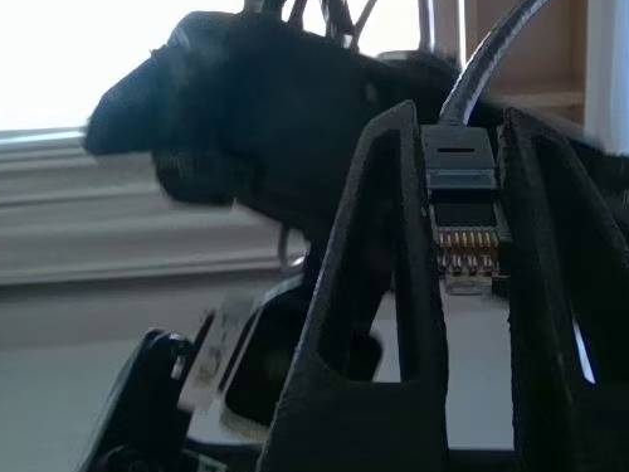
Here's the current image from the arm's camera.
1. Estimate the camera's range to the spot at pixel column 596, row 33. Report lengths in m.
2.13
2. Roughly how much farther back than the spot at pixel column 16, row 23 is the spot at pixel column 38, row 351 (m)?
0.46
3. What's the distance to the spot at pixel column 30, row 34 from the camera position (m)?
2.44
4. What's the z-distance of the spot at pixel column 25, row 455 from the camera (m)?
2.47
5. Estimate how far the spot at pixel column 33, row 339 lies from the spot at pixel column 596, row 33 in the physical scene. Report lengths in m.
2.05
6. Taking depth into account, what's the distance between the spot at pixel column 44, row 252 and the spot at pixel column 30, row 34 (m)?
0.68
